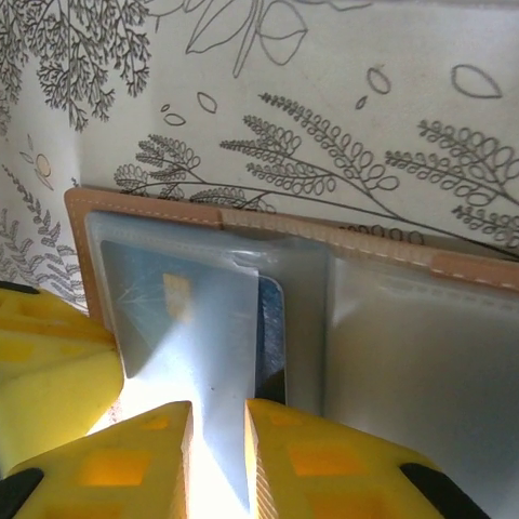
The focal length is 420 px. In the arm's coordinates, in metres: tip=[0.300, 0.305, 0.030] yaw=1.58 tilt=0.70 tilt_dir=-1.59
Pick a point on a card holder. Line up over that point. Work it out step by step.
Card holder: pixel (435, 359)
Where the gripper would land: (239, 401)
Gap right in the picture ≈ 0.036 m
Gap up in the picture ≈ 0.026 m
Picture right, in the arm's axes = (cos(yaw), sin(yaw)) = (cos(1.58), sin(1.58)) = (-0.009, 1.000)
Picture up, in the arm's axes = (-sin(yaw), cos(yaw)) = (-1.000, -0.009)
Move = gap right · picture right + gap up · picture up = 0.036 · (-0.009, 1.000) + 0.026 · (-1.000, -0.009) = (-0.026, 0.036) m
New position = tip + move = (0.300, 0.305) + (-0.026, 0.036) = (0.274, 0.341) m
Length of the move = √((-0.026)² + 0.036²) = 0.044 m
Lined up to begin with (within 0.02 m)? 0.044 ≥ 0.02, so no
